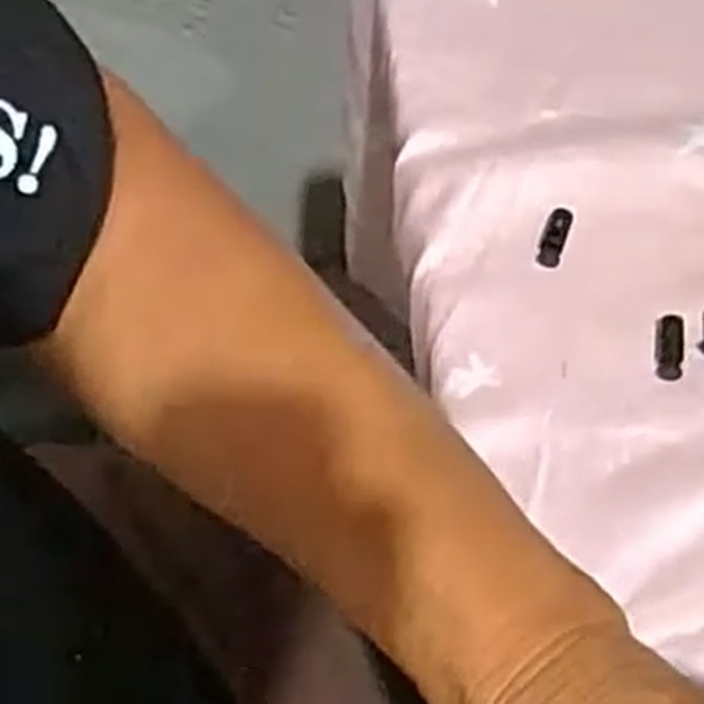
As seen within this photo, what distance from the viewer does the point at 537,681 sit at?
247mm

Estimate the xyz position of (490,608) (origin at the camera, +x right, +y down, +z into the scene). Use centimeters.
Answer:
(3.3, 6.1, 25.8)

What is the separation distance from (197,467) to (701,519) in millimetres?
172

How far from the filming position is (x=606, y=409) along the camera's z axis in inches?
15.42

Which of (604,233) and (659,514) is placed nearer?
(659,514)

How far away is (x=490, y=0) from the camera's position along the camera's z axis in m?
0.515

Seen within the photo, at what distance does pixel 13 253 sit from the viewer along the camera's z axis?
11.78 inches

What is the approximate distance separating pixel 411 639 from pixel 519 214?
0.723ft

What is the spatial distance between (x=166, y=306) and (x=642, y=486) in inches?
6.84

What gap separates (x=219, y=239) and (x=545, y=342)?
145mm

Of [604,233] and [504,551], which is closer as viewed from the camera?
[504,551]

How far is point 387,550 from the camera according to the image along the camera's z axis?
272 mm

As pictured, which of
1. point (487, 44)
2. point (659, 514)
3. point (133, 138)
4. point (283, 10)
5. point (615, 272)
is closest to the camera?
point (133, 138)

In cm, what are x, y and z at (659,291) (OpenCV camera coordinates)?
(11.8, -2.3, 41.6)

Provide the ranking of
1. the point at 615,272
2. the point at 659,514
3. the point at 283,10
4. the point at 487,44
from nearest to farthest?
1. the point at 659,514
2. the point at 615,272
3. the point at 487,44
4. the point at 283,10

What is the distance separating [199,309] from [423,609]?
0.103 metres

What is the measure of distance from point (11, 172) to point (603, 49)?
300mm

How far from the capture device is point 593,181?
445 mm

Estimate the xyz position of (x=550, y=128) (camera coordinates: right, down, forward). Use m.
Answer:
(0.084, -0.094, 0.467)

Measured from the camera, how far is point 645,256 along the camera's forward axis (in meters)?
0.424

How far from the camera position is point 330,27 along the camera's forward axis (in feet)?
2.899

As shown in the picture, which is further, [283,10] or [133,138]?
[283,10]

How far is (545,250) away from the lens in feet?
1.409
